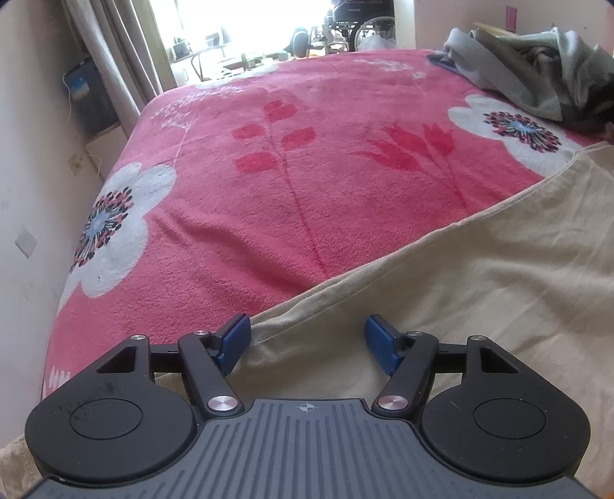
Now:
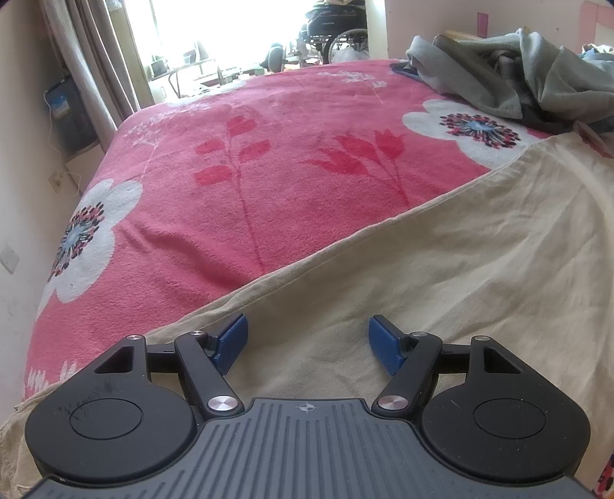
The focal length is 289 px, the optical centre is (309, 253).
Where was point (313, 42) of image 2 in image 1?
[338, 28]
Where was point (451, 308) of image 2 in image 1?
[515, 319]
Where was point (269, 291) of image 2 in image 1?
[339, 298]
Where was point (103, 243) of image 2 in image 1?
[134, 232]
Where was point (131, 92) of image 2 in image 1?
[153, 74]
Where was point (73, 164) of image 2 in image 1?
[93, 146]
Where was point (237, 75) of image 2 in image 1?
[260, 59]
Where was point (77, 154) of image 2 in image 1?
[97, 136]
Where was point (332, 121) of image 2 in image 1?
[377, 111]
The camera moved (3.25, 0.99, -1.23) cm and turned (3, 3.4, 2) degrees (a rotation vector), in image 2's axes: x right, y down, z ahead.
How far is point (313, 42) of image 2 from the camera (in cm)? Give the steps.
In image 1: (338, 28)
Lens distortion: too large to triangulate
Depth by eye ≈ 170.3 cm
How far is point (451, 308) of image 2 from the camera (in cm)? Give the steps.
In image 1: (515, 319)
Lens distortion: too large to triangulate
Depth by eye ≈ 15.5 cm
